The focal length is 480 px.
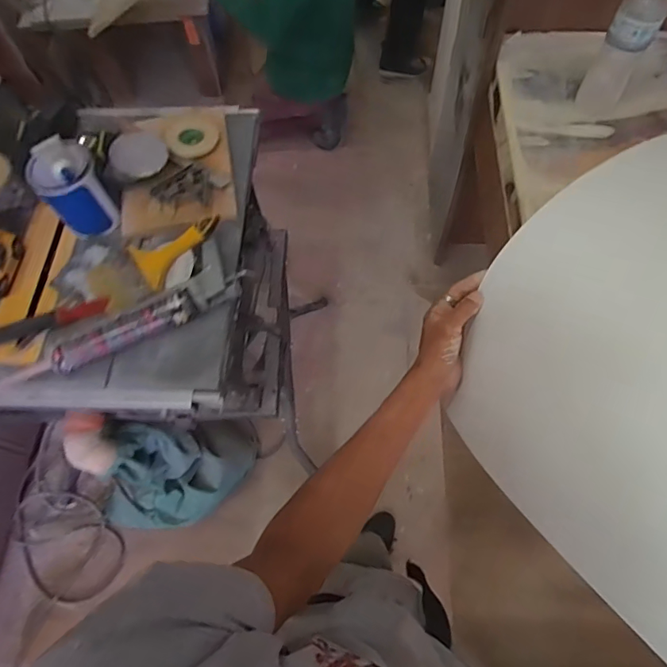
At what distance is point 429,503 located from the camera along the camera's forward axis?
137.3 centimetres

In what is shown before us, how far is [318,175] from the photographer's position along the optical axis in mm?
2003

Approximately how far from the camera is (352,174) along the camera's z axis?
2021 mm

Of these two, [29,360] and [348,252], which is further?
[348,252]

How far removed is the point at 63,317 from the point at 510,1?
1015mm

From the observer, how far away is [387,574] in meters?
0.59

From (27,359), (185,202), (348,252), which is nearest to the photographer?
(27,359)

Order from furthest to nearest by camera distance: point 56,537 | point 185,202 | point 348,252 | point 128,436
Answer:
point 348,252
point 56,537
point 128,436
point 185,202

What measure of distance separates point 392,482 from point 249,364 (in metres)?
0.66

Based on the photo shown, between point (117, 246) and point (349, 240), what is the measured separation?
1120 mm

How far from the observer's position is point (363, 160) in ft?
6.72

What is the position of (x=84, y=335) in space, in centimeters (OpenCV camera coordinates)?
(-35.3, 0.3, 67.6)

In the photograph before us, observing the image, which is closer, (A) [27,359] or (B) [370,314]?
(A) [27,359]

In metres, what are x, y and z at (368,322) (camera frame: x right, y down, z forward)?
(0.120, -0.037, 1.652)

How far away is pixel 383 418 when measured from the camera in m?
0.52

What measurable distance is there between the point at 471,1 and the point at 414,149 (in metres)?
0.85

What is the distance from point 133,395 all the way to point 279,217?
45.91 inches

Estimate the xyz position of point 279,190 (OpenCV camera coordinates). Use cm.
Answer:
(-22.1, -59.0, 196.3)

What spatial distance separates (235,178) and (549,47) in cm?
76.6

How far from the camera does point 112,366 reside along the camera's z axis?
0.71 metres

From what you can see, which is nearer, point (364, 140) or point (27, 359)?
point (27, 359)

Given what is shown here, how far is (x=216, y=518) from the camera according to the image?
145.6cm

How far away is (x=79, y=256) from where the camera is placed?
0.78m
